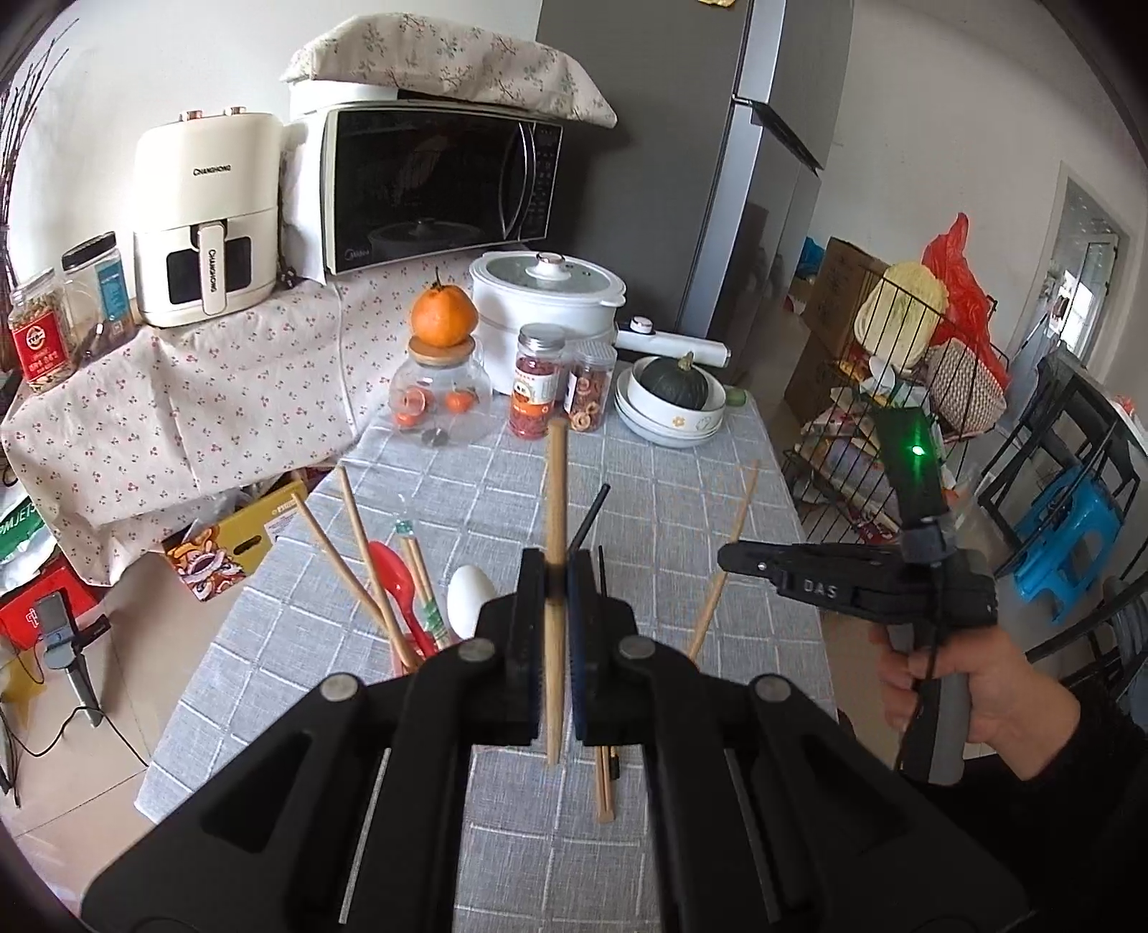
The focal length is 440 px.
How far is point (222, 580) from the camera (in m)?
0.556
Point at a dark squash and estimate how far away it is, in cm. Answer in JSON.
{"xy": [671, 380], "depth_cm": 58.7}
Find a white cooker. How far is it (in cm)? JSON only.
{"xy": [520, 286], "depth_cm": 55.7}
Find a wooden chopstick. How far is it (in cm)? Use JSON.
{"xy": [715, 584], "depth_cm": 44.8}
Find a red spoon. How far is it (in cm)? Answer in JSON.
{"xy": [396, 578], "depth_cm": 24.8}
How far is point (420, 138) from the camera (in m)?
0.495
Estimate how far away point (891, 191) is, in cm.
187.3
